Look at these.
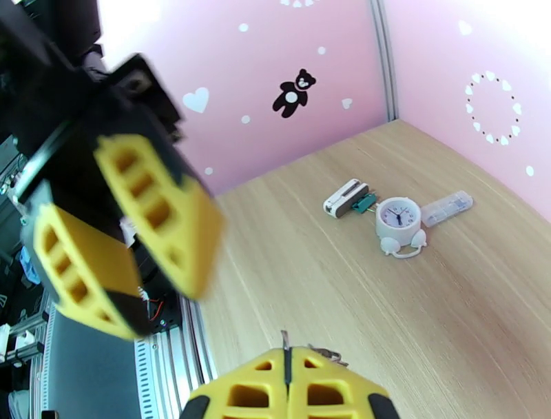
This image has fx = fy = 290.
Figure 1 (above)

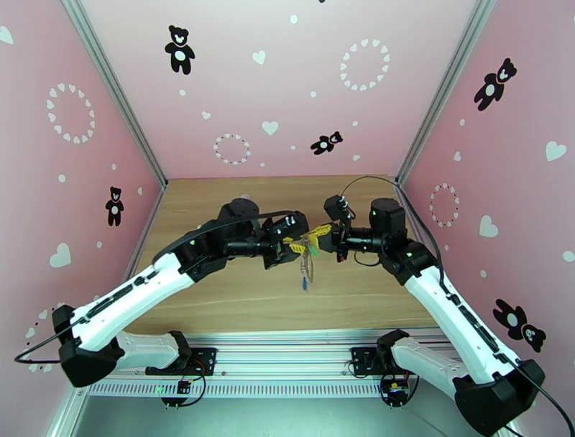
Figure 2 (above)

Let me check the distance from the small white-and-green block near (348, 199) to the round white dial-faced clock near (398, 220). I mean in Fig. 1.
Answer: 119 millimeters
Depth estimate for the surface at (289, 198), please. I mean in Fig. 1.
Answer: 666 millimeters
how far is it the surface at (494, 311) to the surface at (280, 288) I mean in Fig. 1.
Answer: 369 millimeters
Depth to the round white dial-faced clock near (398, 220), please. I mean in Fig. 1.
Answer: 495 millimeters
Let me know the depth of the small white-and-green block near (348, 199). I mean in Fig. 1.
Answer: 575 millimeters
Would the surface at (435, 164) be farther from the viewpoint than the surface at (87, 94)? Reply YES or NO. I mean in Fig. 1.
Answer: YES
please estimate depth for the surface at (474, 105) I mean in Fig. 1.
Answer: 528 millimeters
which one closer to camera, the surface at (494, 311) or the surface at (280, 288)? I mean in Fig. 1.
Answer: the surface at (494, 311)
